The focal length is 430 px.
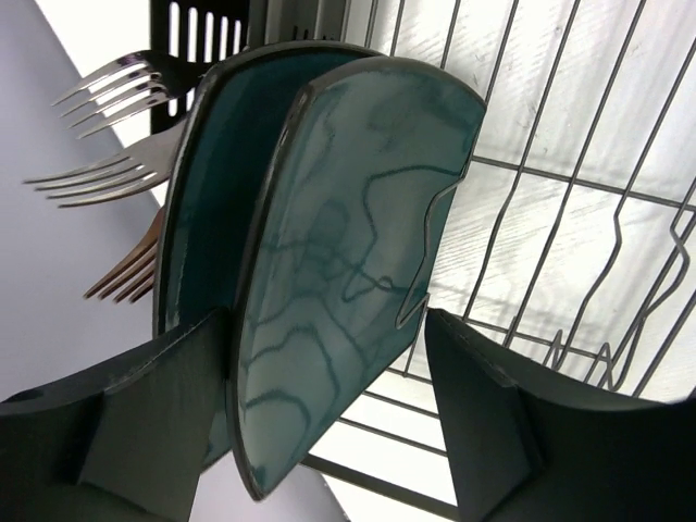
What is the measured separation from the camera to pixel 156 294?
13.6 centimetres

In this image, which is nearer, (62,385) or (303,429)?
(62,385)

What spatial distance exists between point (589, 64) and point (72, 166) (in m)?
0.371

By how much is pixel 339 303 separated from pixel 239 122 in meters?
0.082

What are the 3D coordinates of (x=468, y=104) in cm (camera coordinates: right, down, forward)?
(6.1, -8.0, 20.7)

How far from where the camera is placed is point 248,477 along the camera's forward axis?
0.550 ft

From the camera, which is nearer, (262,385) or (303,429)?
(262,385)

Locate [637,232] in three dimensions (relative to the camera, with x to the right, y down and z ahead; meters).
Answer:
(0.190, -0.023, 0.271)

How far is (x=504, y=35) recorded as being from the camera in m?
0.246

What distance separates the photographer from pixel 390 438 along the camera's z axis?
0.386 metres

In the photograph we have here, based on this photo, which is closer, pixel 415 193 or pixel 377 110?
pixel 377 110

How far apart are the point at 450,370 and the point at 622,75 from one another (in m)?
0.226

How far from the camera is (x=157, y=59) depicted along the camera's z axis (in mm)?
179

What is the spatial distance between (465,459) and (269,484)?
0.109m

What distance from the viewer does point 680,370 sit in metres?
0.297

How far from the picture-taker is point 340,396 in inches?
8.43

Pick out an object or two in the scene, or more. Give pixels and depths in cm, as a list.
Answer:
- cutlery holder [208,27]: 19.7 cm

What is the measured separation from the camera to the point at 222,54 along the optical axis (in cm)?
20.8
